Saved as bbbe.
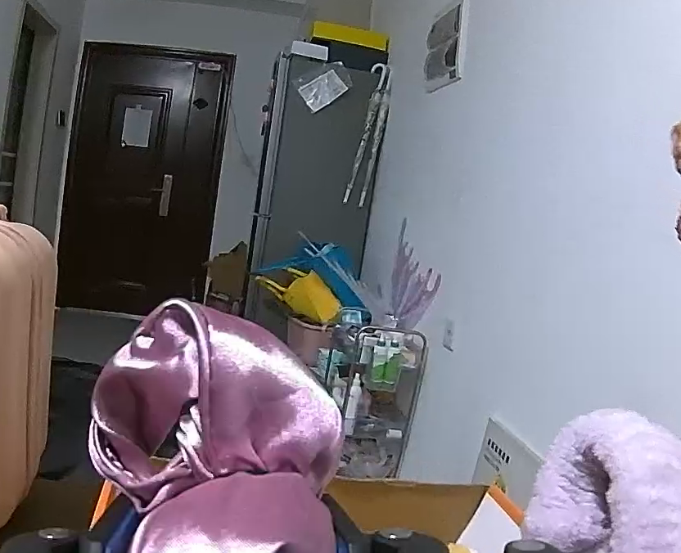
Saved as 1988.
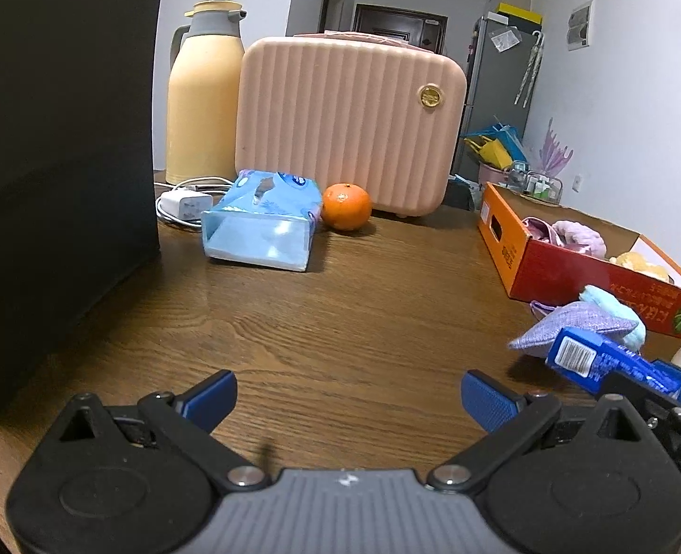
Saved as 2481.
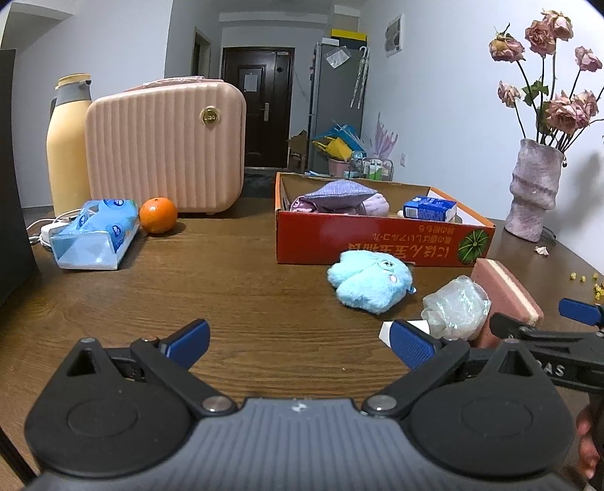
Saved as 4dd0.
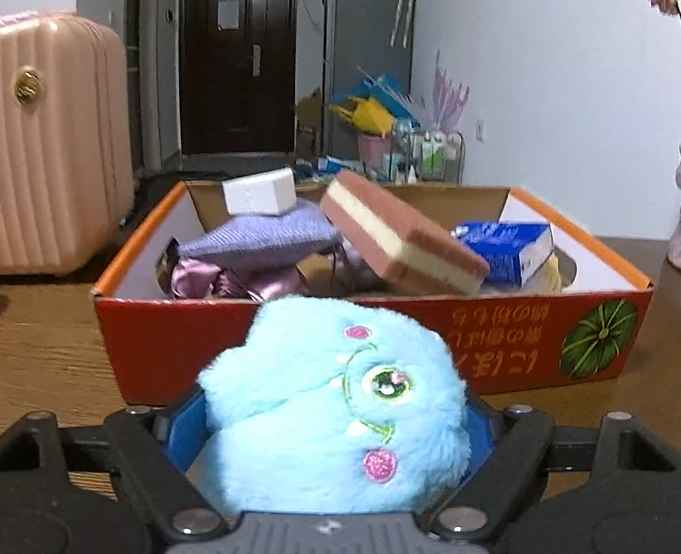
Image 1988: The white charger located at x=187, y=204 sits 1.3 ft from the camera.
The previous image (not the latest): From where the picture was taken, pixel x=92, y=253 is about 1.0 ft away.
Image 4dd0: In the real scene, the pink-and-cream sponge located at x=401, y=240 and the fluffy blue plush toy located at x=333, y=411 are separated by 0.4 ft, point to point.
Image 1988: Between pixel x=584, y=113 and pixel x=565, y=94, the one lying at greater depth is pixel x=565, y=94.
